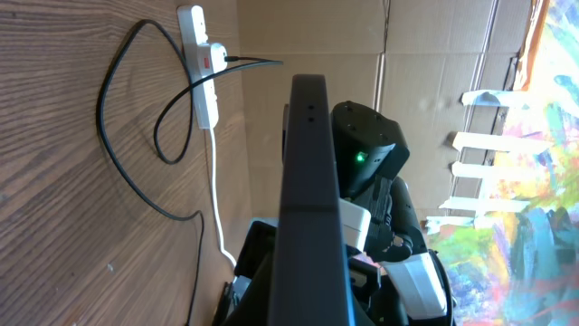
Given the surface at (364, 33) and the surface at (298, 255), return the one farther from the camera.
The surface at (364, 33).

Depth order question: does the surface at (166, 238) come after the surface at (559, 305) going away from the camera?
No.

Depth to the surface at (72, 238), please. Use mm. A rough figure will do.
247 mm.

What distance separates the surface at (72, 238) from the surface at (559, 305) (mm)? A rough figure will do.
1775 mm.

What's the as-the-crow-flies distance from the surface at (166, 238) to the surface at (441, 197) (mm)? A rough figure will do.
989 mm.

What's the z-distance of the surface at (441, 197) from the camera (mm)? A rough figure will do.
1081 mm.

Please verify whether the lens is less than 2000 mm from the surface at (465, 163).
Yes.

how far is the surface at (364, 33) from the surface at (465, 163) in real life
Use mm. A rough figure will do.
570 mm.

